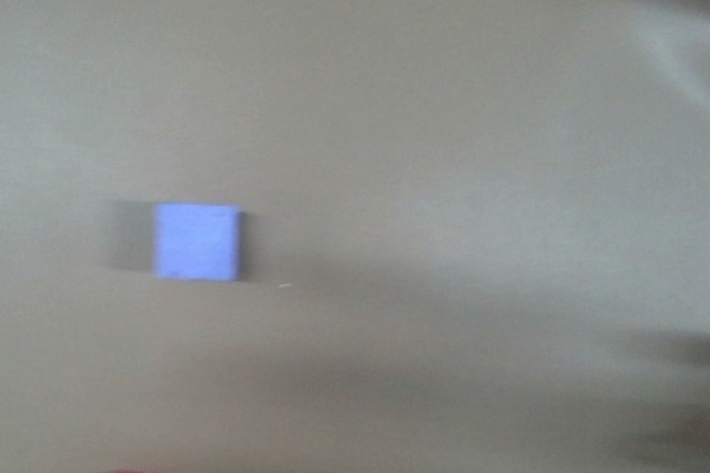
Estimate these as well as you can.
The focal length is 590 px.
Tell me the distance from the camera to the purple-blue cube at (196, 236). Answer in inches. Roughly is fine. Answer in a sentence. That's 18 inches.
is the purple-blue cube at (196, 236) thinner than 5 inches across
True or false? True.
